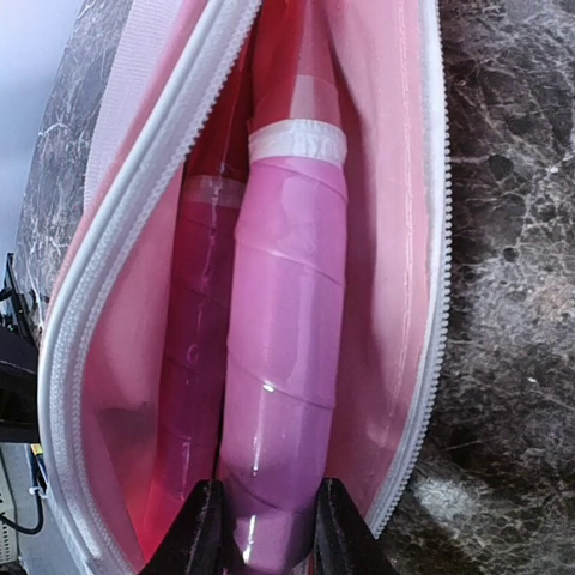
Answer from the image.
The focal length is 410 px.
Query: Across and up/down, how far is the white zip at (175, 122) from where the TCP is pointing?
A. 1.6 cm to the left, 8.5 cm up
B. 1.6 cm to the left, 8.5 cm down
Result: A. 1.6 cm to the left, 8.5 cm up
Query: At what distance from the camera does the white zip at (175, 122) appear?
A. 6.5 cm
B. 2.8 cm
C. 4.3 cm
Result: A. 6.5 cm
